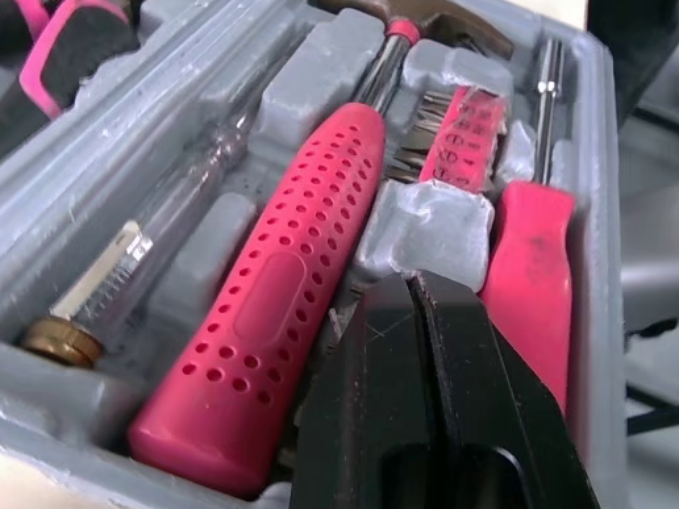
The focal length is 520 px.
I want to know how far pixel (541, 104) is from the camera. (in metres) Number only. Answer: 0.166
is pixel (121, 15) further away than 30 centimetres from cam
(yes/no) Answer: No.
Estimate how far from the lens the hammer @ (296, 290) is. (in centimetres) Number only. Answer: 10.2
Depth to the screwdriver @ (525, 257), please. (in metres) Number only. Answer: 0.117
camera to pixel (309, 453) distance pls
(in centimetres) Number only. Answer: 6.1
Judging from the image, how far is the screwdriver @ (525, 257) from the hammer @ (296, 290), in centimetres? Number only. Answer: 5.4
